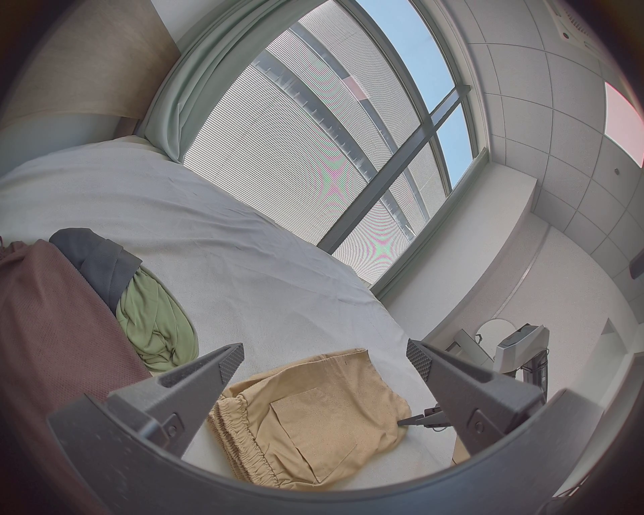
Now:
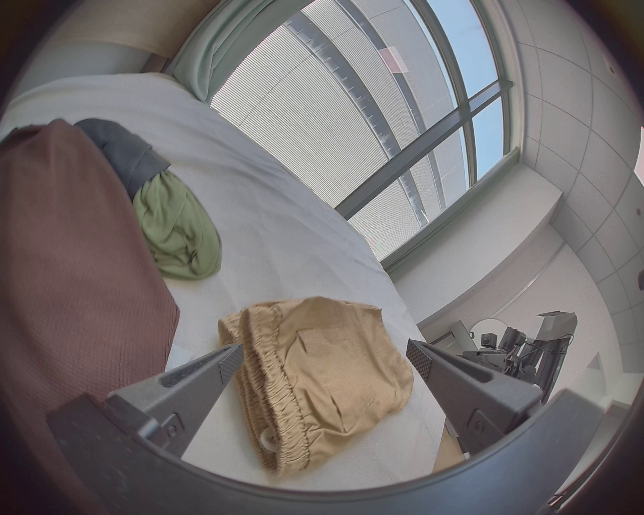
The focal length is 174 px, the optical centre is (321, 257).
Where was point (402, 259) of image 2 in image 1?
[395, 278]
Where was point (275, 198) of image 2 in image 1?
[249, 259]
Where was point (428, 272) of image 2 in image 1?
[421, 288]
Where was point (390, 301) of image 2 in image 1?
[381, 333]
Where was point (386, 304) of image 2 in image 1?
[376, 338]
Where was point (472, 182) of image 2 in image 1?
[448, 192]
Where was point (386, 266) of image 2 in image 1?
[380, 289]
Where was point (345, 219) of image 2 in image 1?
[330, 253]
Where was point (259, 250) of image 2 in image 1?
[233, 325]
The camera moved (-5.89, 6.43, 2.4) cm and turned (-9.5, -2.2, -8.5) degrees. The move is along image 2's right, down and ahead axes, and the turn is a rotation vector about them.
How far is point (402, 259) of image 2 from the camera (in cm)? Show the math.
Match in image 1: (395, 278)
Lens distortion: small
Without the rotation = (395, 278) rotated by (9.5, 2.2, 8.5) degrees = (400, 261)
Shift in x = 400 − 402 = -2 px, too small to triangulate
Depth by eye ≈ 206.0 cm
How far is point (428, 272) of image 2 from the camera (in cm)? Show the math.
Match in image 1: (421, 288)
Lens distortion: too large to triangulate
Depth by eye ≈ 189.1 cm
